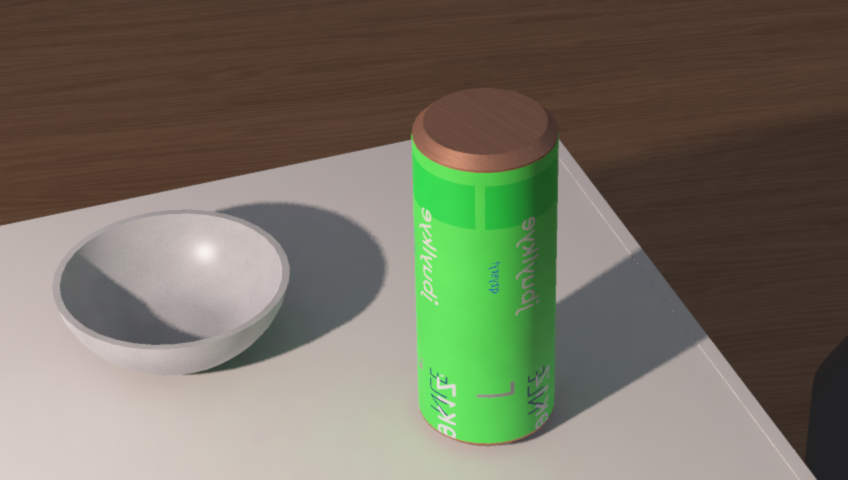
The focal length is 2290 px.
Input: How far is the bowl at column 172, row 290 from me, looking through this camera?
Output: roughly 0.960 meters
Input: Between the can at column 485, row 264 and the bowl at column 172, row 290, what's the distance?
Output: roughly 0.184 meters
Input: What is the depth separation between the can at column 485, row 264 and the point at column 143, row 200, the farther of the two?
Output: roughly 0.197 meters
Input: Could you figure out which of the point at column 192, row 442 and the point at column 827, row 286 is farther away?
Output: the point at column 827, row 286
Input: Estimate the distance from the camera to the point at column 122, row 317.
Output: roughly 0.947 meters
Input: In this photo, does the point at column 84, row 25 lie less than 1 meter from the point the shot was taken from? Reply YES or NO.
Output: NO
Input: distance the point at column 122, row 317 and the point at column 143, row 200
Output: roughly 0.092 meters
